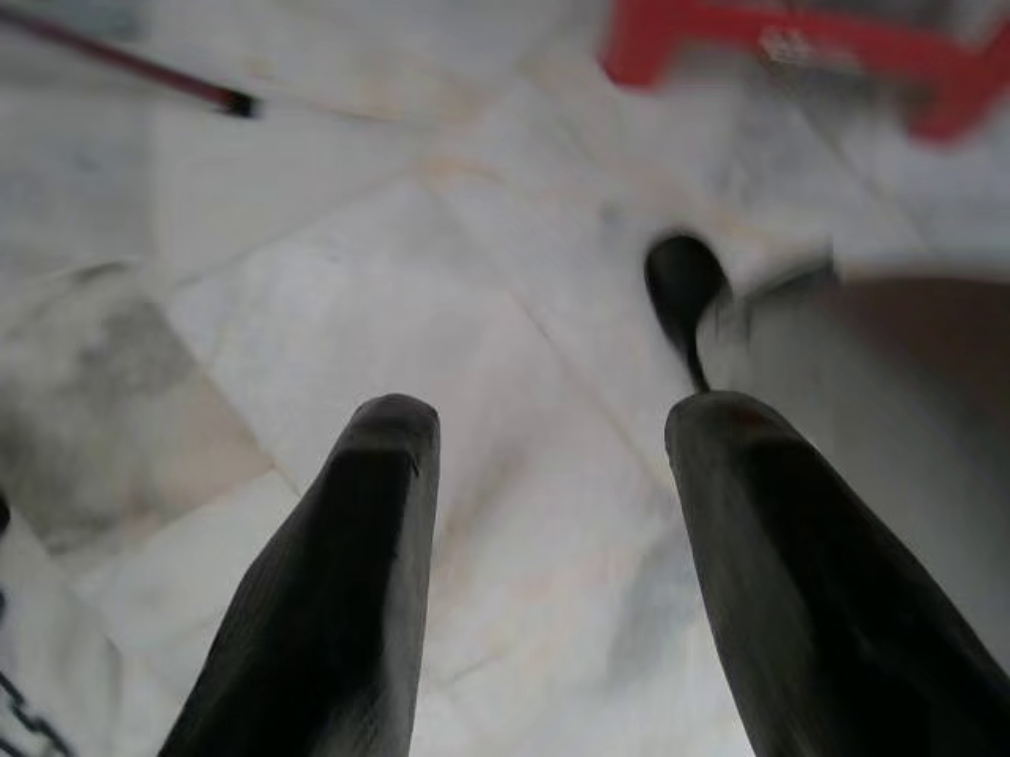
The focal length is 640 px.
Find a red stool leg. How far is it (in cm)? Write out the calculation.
Location: (643, 38)
Edge pixels: (609, 33), (676, 46)
Size in pixels = √((676 − 609)² + (46 − 33)²) = 68 px
Actual size ≈ 5.7 cm
Depth = focal length × actual size ÷ size in pixels = 640 × 5.7 ÷ 68 = 53.6 cm
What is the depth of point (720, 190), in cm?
60.4
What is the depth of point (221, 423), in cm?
67.9
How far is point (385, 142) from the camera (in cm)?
63.4
